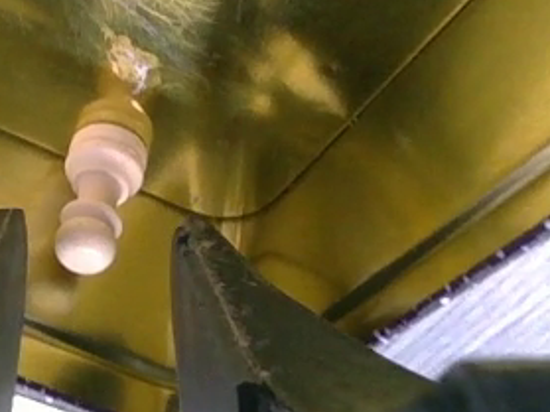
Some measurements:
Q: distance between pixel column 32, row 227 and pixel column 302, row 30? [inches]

2.3 in

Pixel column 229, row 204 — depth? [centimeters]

16.8 cm

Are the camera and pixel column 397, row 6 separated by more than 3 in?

yep

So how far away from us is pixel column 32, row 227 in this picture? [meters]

0.147 m

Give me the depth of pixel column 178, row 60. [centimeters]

15.1 cm

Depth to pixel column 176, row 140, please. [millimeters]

162 mm

